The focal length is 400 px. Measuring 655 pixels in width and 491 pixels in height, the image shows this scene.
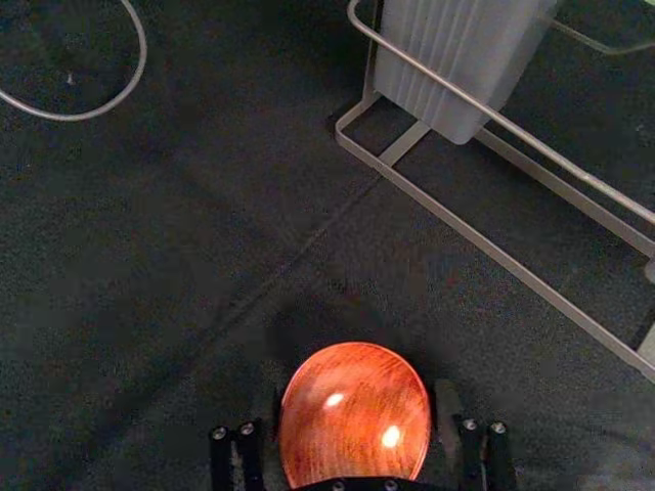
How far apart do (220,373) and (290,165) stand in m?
0.12

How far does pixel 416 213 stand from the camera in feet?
0.74

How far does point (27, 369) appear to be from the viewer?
19.3cm

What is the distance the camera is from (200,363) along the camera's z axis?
0.642ft

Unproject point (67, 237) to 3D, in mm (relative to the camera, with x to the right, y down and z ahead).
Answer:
(-143, -5, 220)

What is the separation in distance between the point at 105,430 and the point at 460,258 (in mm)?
193

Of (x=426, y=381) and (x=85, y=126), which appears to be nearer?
(x=426, y=381)

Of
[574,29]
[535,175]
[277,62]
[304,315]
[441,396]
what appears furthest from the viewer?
[574,29]

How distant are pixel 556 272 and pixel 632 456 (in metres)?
0.09

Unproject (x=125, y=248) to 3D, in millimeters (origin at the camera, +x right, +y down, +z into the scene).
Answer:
(-109, 1, 218)

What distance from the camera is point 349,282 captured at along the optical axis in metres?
0.21

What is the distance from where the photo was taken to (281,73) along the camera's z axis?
26.9cm

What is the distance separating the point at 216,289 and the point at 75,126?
0.14 meters

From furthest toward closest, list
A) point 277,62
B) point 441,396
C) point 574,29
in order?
point 574,29 → point 277,62 → point 441,396

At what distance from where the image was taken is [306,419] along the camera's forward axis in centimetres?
16.6

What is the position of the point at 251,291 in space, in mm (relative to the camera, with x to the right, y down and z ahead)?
(-39, 23, 210)

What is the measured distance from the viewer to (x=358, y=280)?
0.21 m

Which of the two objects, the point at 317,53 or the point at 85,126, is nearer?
the point at 85,126

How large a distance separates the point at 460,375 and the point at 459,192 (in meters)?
0.10

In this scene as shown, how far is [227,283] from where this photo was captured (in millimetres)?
211

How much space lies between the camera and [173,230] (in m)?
0.22

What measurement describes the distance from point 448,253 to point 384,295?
0.04m

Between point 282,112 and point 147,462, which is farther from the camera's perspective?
point 282,112
